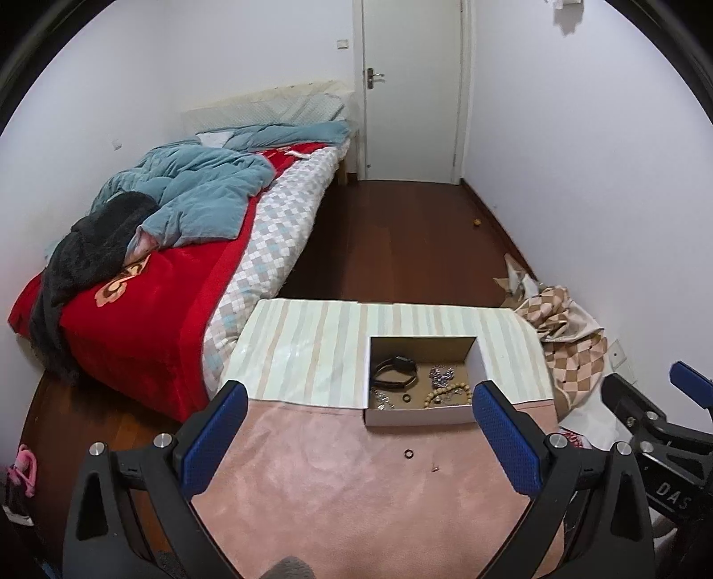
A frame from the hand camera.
Give me the depth of the surface at (291, 73).
(A) 730cm (B) 1590cm (C) 336cm (D) 154cm
D
The surface at (247, 340): less than 30cm from camera?
(A) No (B) Yes
A
What distance is the surface at (298, 141) from the camera at?
(A) 151cm (B) 329cm
A
Depth-wise, which is further back, the surface at (514, 94) or the surface at (243, 460)?
(A) the surface at (514, 94) (B) the surface at (243, 460)
A
Measure the surface at (389, 153) to the surface at (514, 94), straight line.
(A) 124cm (B) 58cm (C) 555cm (D) 262cm
A
Is it the surface at (389, 153) or the surface at (361, 77) that's closer to the camera?
(A) the surface at (361, 77) (B) the surface at (389, 153)
A
In the actual world, the surface at (243, 460) is how far from the surface at (291, 73)?
(A) 240cm (B) 121cm (C) 61cm
A
I need the actual distance from the surface at (361, 77) to the surface at (298, 141), not the on-screen one.
(A) 155cm (B) 293cm (C) 82cm (D) 552cm
C
